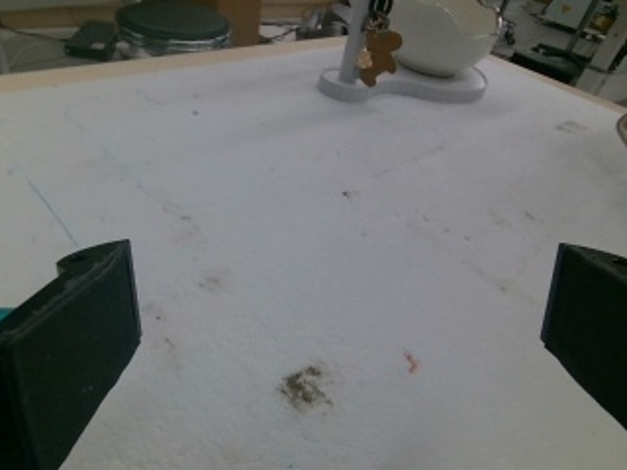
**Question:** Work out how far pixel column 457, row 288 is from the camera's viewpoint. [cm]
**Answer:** I'd estimate 25.5 centimeters.

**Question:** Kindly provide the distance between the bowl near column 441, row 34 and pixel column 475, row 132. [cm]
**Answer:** Roughly 11.5 centimeters.

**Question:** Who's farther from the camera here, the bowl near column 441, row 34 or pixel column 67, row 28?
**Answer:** Pixel column 67, row 28 lies farther out.

